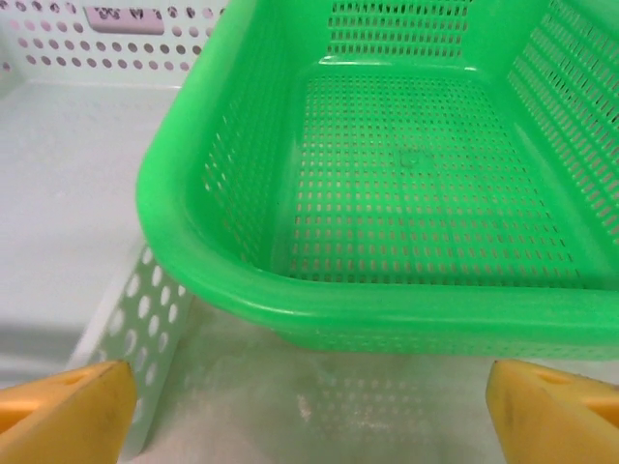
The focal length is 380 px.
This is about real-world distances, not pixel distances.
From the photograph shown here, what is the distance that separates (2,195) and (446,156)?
0.319m

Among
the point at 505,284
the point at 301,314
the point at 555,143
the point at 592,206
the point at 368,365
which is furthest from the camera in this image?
the point at 555,143

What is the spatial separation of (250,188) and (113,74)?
0.831 ft

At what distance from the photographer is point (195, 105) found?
0.517ft

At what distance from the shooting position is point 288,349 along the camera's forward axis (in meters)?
0.191

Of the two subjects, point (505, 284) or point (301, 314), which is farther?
point (505, 284)

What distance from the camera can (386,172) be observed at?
10.85 inches

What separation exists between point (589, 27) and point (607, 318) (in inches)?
9.82

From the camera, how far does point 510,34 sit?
13.03 inches

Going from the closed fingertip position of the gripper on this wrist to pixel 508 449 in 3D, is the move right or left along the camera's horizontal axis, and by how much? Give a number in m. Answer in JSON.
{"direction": "right", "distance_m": 0.045}

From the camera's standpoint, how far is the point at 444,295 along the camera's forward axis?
4.08 inches

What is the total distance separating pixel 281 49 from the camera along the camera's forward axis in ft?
1.046

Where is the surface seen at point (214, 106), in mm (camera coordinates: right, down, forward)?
(-41, -56, 164)

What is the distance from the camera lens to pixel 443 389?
178mm

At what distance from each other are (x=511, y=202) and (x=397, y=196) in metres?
0.077

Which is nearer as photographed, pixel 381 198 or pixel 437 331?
pixel 437 331

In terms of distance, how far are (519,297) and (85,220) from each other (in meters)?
0.247

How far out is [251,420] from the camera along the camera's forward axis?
168mm

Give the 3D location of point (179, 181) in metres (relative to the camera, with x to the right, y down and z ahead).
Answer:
(-0.045, -0.019, 0.130)

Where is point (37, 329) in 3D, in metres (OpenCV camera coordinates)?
(-0.140, 0.048, 0.193)

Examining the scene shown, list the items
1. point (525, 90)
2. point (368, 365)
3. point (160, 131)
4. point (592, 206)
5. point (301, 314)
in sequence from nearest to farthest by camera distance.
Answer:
point (301, 314) < point (160, 131) < point (368, 365) < point (592, 206) < point (525, 90)

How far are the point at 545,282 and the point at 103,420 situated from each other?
8.78 inches

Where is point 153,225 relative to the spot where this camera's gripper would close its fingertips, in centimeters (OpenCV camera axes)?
(-4.8, -3.8, 2.2)

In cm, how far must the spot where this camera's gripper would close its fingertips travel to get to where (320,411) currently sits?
9.0

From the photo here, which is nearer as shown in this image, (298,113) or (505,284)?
(505,284)

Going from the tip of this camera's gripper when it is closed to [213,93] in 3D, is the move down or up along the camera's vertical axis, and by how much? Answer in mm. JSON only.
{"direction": "up", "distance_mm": 99}

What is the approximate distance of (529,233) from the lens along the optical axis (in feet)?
0.784
